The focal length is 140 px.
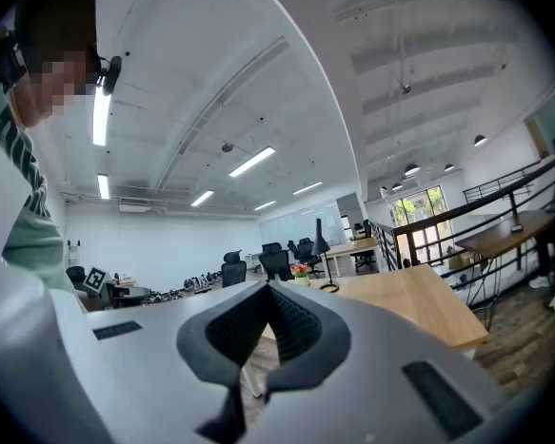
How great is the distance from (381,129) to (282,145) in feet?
10.638

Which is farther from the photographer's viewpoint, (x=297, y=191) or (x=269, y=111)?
(x=297, y=191)

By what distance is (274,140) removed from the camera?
11.301 feet

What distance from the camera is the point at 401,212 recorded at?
6.326m

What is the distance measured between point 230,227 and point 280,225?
2.331 metres

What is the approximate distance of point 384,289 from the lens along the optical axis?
697 mm

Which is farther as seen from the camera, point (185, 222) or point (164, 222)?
point (185, 222)

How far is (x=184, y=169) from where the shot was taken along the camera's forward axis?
3.527 m

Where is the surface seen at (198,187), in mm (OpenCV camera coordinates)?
(-2976, -1273, 4857)

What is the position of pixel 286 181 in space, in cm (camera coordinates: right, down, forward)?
(39.3, -183.4, 625.2)

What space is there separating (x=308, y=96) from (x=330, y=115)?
0.889 m

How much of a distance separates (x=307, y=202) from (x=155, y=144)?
5.699 m

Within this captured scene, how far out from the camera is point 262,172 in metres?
5.010

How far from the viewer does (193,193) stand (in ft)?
16.382

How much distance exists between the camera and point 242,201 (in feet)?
22.030

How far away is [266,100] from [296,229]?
5.081 meters

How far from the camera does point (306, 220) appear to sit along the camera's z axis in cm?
626.5

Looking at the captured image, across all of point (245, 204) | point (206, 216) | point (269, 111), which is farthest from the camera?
point (245, 204)

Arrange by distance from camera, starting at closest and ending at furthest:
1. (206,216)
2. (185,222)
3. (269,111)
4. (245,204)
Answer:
1. (269,111)
2. (185,222)
3. (206,216)
4. (245,204)

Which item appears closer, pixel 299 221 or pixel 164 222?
pixel 164 222

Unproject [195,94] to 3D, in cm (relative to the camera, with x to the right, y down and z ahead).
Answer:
(-124.6, -195.3, 152.5)

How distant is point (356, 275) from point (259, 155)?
10.828 feet

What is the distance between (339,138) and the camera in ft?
12.443
